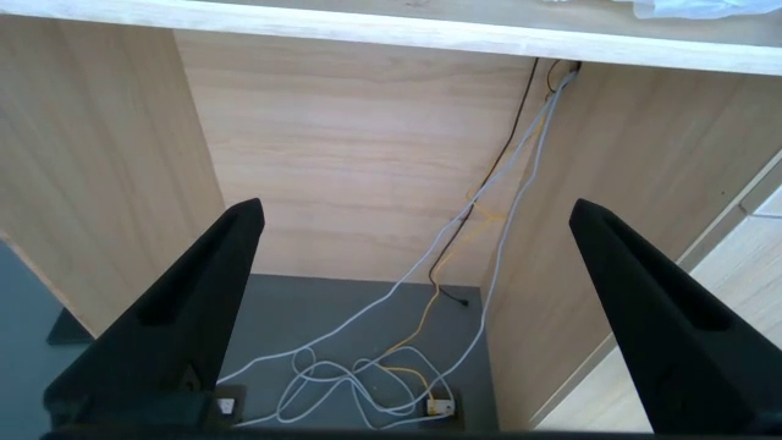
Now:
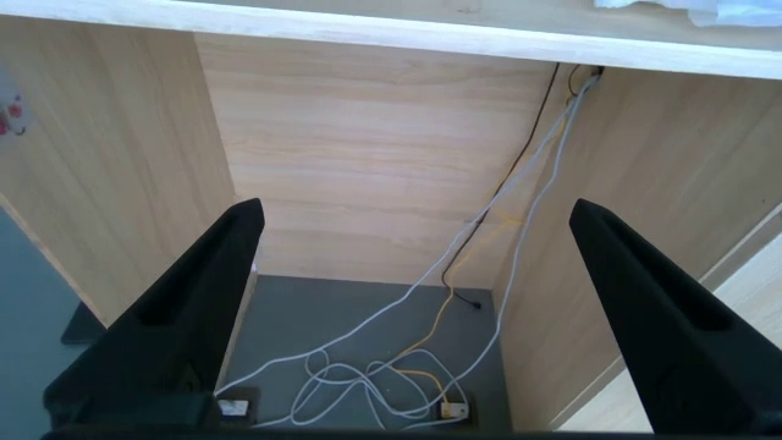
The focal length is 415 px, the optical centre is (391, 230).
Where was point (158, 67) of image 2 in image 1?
[135, 65]
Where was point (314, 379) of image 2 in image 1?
[300, 377]
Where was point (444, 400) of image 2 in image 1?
[429, 397]
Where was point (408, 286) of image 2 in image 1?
[393, 284]
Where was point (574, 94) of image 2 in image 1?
[553, 91]
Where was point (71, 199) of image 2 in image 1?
[44, 197]
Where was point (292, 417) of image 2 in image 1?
[278, 415]
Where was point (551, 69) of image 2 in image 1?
[530, 65]
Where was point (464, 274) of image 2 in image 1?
[450, 271]
